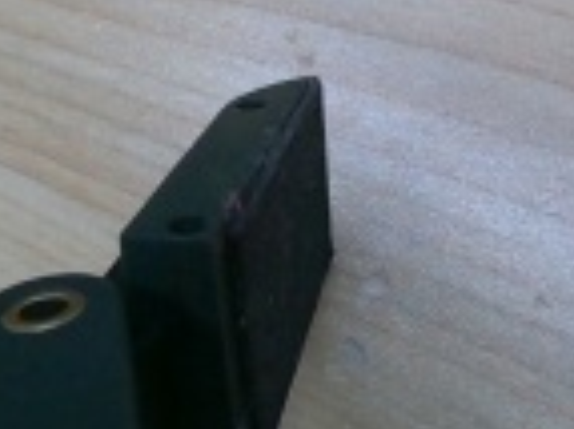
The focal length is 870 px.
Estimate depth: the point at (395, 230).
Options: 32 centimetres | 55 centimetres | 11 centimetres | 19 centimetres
11 centimetres
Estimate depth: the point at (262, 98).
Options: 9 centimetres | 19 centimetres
9 centimetres
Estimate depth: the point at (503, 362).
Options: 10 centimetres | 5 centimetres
10 centimetres
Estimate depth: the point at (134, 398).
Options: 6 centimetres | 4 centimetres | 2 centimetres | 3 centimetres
6 centimetres
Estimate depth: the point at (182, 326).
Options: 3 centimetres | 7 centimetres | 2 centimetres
7 centimetres
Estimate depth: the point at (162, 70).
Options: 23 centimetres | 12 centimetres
12 centimetres
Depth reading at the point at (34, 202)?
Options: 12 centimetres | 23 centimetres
12 centimetres
